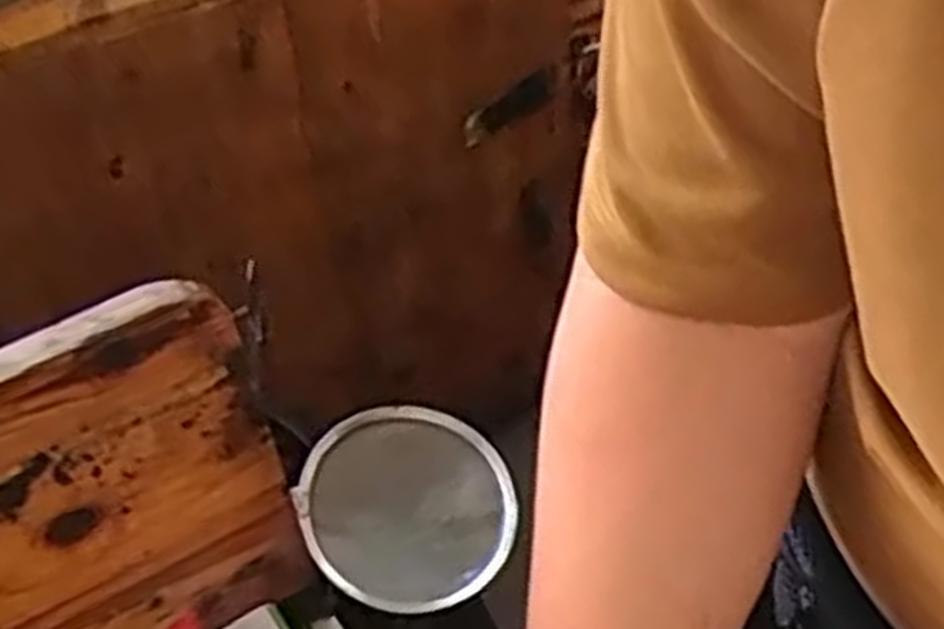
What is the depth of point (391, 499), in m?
0.595
